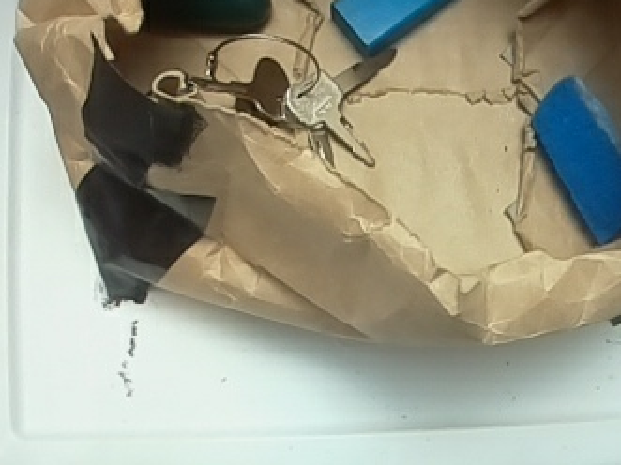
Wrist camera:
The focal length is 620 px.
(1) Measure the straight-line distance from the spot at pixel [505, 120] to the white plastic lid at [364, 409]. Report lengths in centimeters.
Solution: Around 16.3 centimeters.
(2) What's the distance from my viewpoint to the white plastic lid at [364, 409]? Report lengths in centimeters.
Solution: About 29.3 centimeters.
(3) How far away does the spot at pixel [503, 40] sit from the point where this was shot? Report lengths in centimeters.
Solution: It's roughly 33.4 centimeters from the lens.
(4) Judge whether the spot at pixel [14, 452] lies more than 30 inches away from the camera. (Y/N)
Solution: N
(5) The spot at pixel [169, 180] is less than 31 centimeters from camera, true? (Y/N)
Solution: Y
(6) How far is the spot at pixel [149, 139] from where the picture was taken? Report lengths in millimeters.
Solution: The spot at pixel [149, 139] sits about 203 millimeters away.
